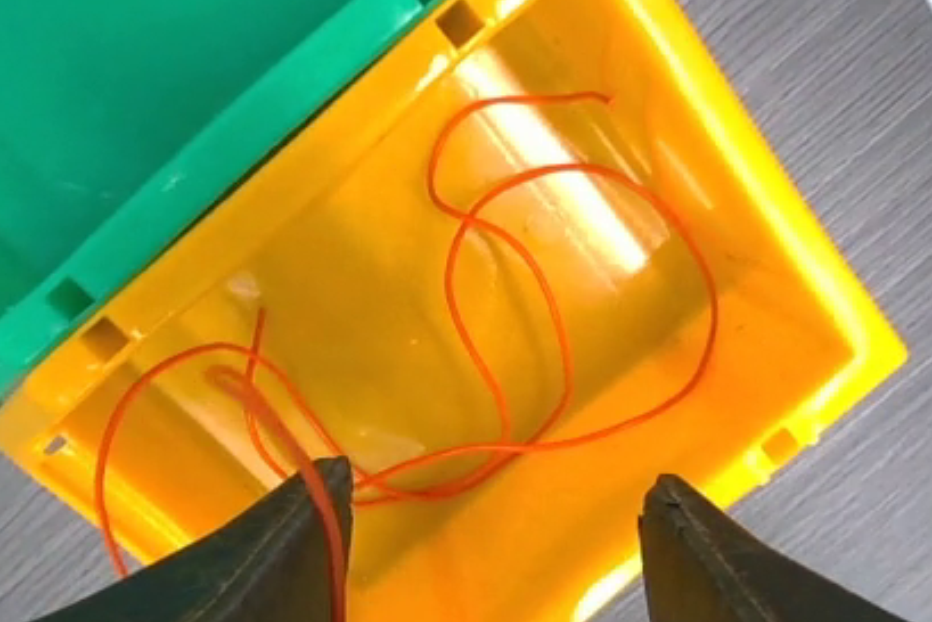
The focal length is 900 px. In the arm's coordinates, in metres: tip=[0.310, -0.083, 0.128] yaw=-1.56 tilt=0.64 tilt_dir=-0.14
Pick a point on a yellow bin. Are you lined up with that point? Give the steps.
Yellow bin: pixel (468, 586)
Where the gripper would land, going straight down: (455, 352)
Offset right in the picture ~ 0.001 m
Offset up in the picture ~ -0.054 m
Picture right, in the arm's axes = (cos(yaw), sin(yaw)) = (cos(-1.56), sin(-1.56)) = (0.011, -1.000)
Picture up, in the arm's axes = (-sin(yaw), cos(yaw)) = (1.000, 0.011)
Move = offset right * picture right + offset up * picture up = 0.001 * (0.011, -1.000) + (-0.054) * (1.000, 0.011) = (-0.054, -0.002) m
Target = tip + move = (0.310, -0.083) + (-0.054, -0.002) = (0.256, -0.085) m
Distance to move = sqrt((-0.054)**2 + (-0.002)**2) = 0.054 m
Lined up (within 0.02 m)? 0.054 >= 0.02, so no
